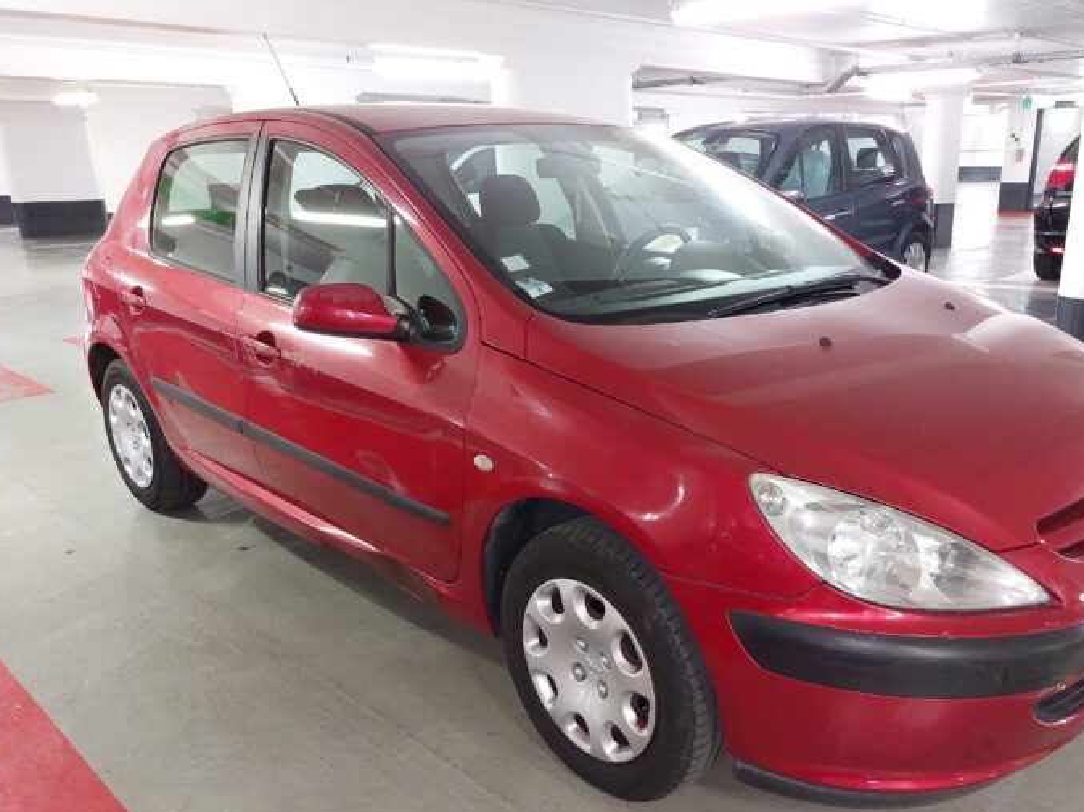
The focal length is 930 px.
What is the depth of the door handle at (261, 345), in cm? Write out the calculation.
Opposite edges: (243, 350), (281, 350)
Real size ≈ 10.9 cm
Size in pixels = 281 - 243 = 38 px
Distance from the camera = focal length × real size / size in pixels = 930 × 10.9 / 38 = 266.8 cm
